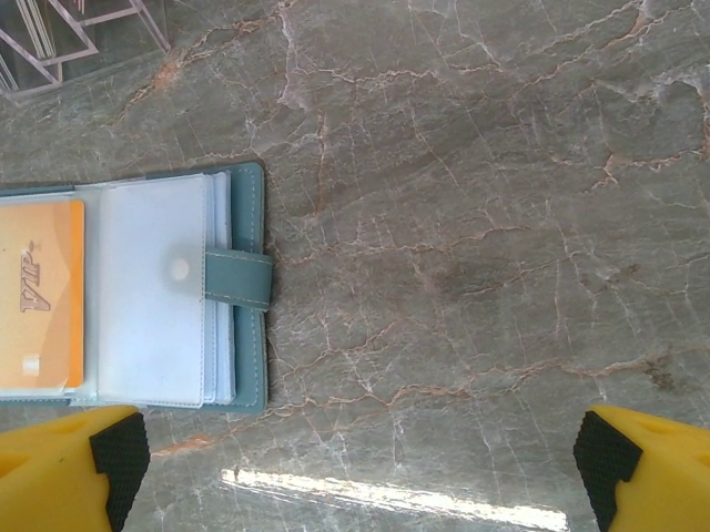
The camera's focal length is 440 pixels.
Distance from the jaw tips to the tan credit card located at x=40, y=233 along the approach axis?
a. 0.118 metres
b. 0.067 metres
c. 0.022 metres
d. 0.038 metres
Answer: a.
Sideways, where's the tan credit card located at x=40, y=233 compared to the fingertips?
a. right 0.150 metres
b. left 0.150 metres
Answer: b.
